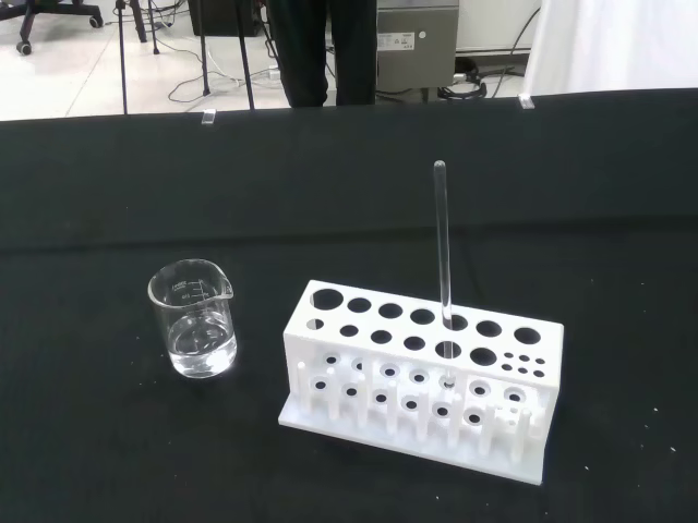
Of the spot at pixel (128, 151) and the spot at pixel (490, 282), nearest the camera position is the spot at pixel (490, 282).
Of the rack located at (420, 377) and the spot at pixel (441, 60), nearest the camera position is the rack located at (420, 377).
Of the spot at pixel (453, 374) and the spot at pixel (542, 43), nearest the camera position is the spot at pixel (453, 374).
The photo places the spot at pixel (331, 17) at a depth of 6.3 ft.
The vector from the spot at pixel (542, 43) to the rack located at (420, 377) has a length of 5.2 ft.
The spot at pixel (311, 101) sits 6.9 ft from the camera.
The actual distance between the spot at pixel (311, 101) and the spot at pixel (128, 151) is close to 3.9 ft.
